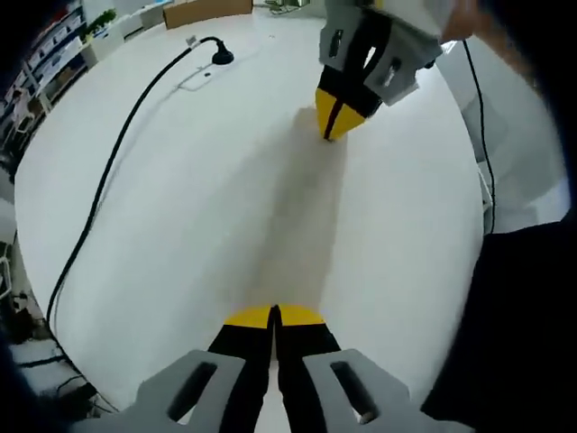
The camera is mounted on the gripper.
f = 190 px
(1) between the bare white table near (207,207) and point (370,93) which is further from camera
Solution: The bare white table near (207,207) sits farther back.
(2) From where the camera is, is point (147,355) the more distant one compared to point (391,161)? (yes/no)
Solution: no
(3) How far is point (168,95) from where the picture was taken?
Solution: About 19.7 cm from the camera.
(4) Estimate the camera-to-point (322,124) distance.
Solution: The camera is 15.1 cm from point (322,124).
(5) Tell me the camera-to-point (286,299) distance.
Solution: About 15.1 cm.
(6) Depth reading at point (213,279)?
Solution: Depth: 14.8 cm.
